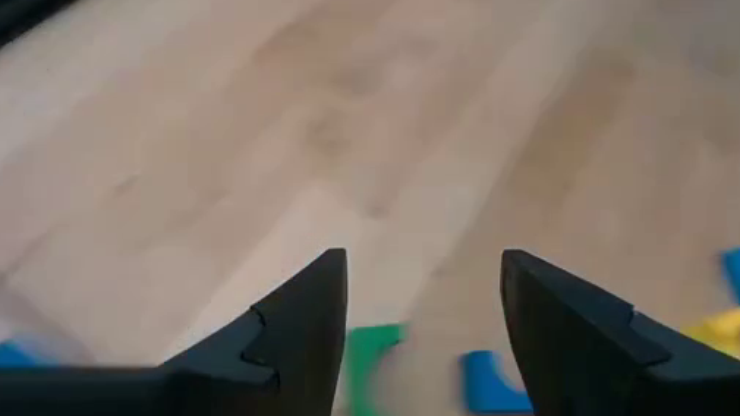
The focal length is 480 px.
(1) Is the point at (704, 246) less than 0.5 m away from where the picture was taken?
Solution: Yep
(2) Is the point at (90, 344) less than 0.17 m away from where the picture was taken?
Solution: Nope
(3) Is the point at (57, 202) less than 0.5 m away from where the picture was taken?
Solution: Yep
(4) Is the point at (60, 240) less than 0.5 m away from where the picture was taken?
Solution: Yep
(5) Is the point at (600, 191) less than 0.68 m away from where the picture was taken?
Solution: Yep
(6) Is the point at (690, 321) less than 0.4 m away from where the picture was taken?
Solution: Yep
